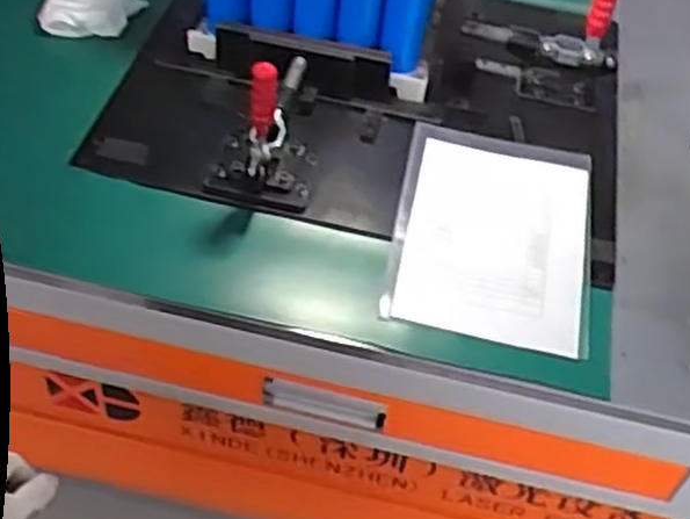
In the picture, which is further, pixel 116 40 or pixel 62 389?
pixel 62 389

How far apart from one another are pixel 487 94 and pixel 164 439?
1.956ft

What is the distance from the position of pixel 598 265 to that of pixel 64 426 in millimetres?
734

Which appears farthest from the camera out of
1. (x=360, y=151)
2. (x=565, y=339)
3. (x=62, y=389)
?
(x=62, y=389)

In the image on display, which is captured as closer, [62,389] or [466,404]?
[466,404]

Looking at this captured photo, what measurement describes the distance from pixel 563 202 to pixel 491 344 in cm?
16.9

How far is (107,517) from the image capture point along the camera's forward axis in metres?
1.358

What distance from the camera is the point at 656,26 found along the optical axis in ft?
3.235

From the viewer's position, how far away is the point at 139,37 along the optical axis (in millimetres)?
899

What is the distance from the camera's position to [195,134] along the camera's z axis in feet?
2.637

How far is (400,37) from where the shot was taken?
88.2 centimetres

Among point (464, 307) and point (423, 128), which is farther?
point (423, 128)

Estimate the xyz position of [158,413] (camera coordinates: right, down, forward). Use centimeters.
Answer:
(-22.8, 18.8, 110.9)

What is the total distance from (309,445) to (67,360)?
0.375 m

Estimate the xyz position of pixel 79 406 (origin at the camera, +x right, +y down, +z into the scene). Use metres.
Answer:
(-0.328, 0.182, 1.123)

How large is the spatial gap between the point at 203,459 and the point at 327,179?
20.80 inches

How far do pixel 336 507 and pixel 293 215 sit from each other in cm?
54.9

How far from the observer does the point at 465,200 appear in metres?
0.789

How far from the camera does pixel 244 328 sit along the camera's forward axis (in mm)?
701

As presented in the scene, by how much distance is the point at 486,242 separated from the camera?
76.1cm

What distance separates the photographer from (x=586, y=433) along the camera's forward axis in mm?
712

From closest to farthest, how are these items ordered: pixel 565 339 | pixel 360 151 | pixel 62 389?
1. pixel 565 339
2. pixel 360 151
3. pixel 62 389

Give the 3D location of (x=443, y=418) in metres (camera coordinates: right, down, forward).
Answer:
(0.081, 0.130, 0.743)
